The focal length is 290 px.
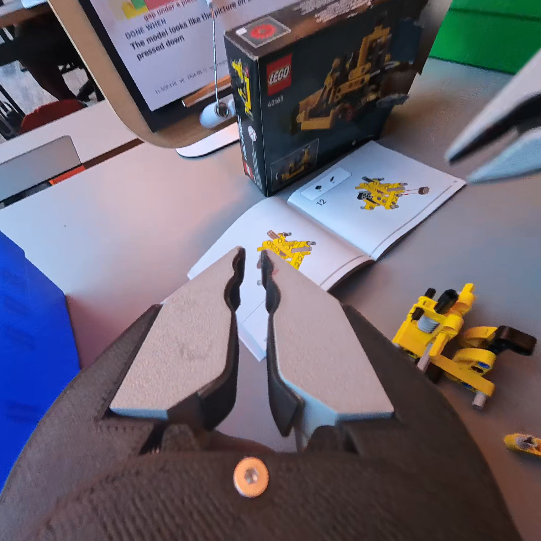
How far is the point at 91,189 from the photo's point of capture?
327 mm

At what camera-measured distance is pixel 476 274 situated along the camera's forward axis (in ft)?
0.702

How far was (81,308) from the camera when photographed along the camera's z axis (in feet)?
0.768

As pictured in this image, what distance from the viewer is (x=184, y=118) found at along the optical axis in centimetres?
24.8

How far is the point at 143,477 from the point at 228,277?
6.9cm

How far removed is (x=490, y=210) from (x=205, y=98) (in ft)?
0.836

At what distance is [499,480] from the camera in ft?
0.486

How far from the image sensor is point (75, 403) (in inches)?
2.44

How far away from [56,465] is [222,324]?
1.89 inches

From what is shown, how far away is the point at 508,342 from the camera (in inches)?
5.88

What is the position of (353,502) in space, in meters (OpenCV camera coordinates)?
(0.013, 0.038, 0.047)

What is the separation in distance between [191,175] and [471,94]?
0.326 metres

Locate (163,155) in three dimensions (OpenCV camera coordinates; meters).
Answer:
(-0.134, -0.140, 0.348)

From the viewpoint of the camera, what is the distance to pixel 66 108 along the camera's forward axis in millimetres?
1528

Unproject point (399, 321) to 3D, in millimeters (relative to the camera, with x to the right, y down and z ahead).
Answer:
(87, 35, 201)

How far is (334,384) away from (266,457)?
0.025m

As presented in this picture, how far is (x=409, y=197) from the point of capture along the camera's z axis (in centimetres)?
26.1
